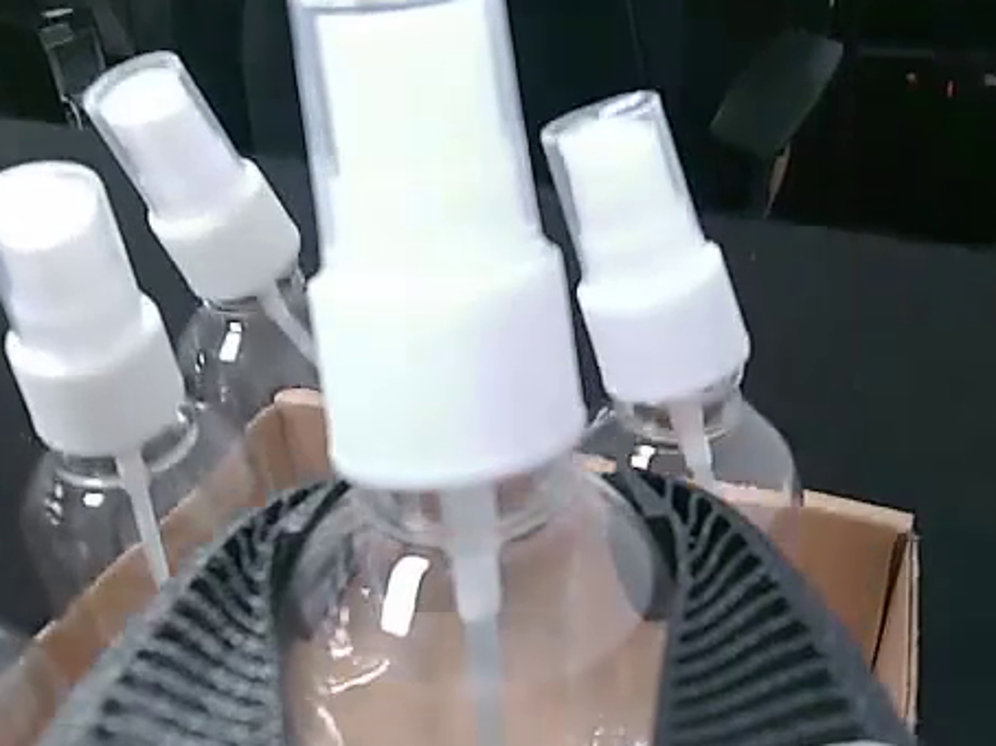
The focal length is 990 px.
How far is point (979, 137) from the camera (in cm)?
150.9
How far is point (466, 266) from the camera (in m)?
0.090
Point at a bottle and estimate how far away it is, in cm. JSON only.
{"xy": [222, 222], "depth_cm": 16.7}
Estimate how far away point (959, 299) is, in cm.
32.7
